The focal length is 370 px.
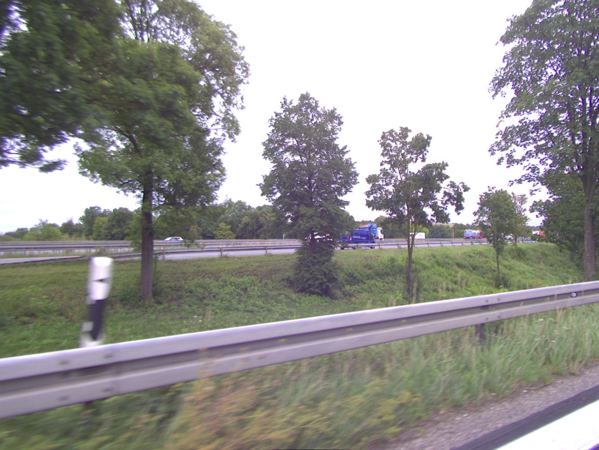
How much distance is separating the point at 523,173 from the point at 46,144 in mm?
19309

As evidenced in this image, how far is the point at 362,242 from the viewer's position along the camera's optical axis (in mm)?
37496

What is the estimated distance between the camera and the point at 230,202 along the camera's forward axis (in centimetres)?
1752

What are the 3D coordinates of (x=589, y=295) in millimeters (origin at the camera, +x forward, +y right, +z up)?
(5365, 4355, -1019)

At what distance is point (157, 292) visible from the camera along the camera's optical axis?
17.4 meters

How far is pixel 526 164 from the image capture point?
17841 mm

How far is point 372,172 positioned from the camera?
28.2 m

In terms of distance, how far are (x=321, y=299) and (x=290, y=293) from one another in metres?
1.89

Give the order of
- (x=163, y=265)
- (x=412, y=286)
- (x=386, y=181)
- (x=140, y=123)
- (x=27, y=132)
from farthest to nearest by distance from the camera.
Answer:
(x=386, y=181) → (x=412, y=286) → (x=163, y=265) → (x=27, y=132) → (x=140, y=123)

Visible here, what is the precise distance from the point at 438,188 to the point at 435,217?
259 cm

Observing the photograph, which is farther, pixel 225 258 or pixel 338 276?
pixel 338 276

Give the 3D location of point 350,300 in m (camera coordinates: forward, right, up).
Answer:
(23.19, 3.28, -4.61)

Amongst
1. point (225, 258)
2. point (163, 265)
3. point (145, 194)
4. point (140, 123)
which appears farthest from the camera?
point (225, 258)

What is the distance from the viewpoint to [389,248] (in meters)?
39.4

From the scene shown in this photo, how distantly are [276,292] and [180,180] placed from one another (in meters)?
9.53

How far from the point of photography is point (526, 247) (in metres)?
67.9

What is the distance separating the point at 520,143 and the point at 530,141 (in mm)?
1212

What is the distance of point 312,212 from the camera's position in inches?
866

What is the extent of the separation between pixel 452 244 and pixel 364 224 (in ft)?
58.4

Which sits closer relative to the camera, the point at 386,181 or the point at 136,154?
the point at 136,154

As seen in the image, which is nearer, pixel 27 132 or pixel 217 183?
pixel 27 132

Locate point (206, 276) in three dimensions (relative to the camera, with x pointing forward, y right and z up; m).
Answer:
(20.74, -5.13, -2.78)

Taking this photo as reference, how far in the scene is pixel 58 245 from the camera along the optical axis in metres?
27.2
